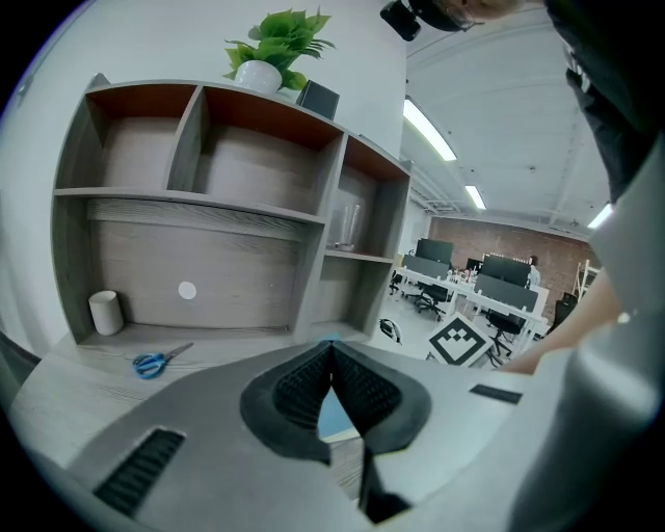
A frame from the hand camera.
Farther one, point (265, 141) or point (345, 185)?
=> point (345, 185)
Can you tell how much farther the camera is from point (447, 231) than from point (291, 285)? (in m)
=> 3.945 metres
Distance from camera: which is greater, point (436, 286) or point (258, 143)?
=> point (436, 286)
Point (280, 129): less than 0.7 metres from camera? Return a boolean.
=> true
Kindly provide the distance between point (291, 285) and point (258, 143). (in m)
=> 0.402 metres
